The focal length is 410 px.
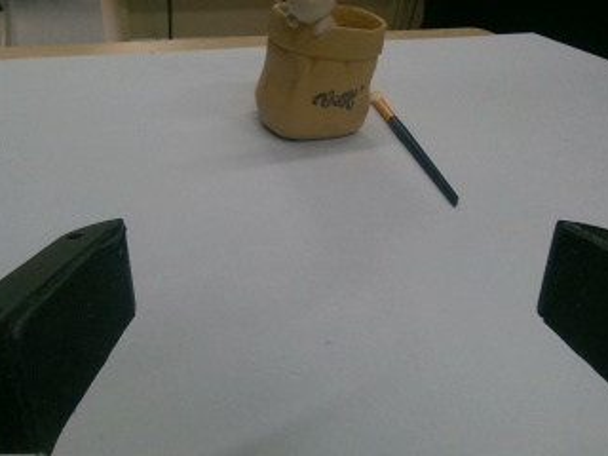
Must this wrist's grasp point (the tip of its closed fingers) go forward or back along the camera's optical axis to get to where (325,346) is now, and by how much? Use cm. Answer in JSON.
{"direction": "forward", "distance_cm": 5.4}

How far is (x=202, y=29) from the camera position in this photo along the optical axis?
1.519 meters

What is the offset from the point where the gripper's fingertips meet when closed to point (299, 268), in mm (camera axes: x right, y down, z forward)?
(-9, 13, 84)

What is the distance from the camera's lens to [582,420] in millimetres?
157

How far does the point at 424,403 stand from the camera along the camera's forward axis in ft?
0.504

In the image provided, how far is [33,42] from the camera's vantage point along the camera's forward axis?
2147 mm

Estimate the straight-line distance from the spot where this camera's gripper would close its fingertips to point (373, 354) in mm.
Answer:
73

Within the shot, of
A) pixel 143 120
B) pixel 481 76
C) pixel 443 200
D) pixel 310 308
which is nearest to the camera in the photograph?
pixel 310 308

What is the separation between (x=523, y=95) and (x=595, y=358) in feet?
1.364

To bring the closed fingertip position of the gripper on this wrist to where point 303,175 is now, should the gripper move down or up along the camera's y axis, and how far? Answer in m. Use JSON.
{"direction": "up", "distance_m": 0.039}

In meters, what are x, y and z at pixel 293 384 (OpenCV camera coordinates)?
(-0.004, 0.058, 0.152)

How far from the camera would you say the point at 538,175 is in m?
0.299

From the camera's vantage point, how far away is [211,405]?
14.2cm

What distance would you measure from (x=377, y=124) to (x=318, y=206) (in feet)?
0.410

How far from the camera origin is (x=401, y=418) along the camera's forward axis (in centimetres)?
14.8

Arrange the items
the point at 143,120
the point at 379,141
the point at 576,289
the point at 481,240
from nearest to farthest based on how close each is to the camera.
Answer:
the point at 576,289 < the point at 481,240 < the point at 143,120 < the point at 379,141

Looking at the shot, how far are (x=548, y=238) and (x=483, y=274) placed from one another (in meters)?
0.062

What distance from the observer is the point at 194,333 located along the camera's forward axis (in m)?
0.163

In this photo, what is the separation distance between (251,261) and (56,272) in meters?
0.131

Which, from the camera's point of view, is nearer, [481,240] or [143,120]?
[481,240]

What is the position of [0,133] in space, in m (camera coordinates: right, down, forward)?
(-0.191, -0.059, 0.251)

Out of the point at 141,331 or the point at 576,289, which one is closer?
the point at 576,289

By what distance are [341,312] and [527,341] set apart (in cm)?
8.3

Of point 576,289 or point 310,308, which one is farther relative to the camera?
point 310,308

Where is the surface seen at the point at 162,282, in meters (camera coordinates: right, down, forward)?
(-0.063, 0.024, 0.180)

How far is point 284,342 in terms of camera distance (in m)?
0.165

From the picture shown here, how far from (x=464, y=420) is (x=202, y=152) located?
0.204m
